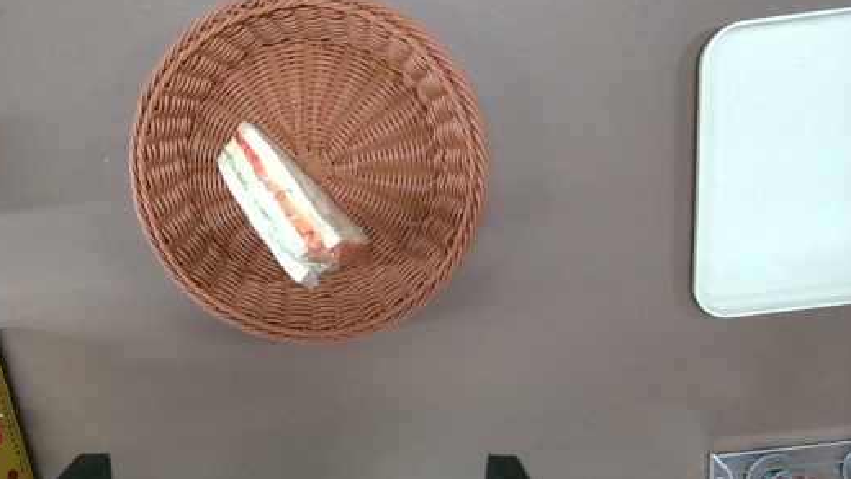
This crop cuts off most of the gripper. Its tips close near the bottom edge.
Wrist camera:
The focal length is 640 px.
1. Report the horizontal and vertical correction that brings the gripper in line with the sandwich.
(A) 4 cm to the left / 4 cm up (B) 4 cm to the left / 4 cm down (C) 4 cm to the right / 4 cm down (D) 4 cm to the right / 4 cm up
A
2. how to center the jaws on the basket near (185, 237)? left or right, up or down, how much
(A) 13 cm to the left / 1 cm up (B) 13 cm to the right / 1 cm up
A
3. Question for the scene: gripper goes 30 cm ahead in its facing direction — is the basket still beyond it?
(A) Yes (B) No
A
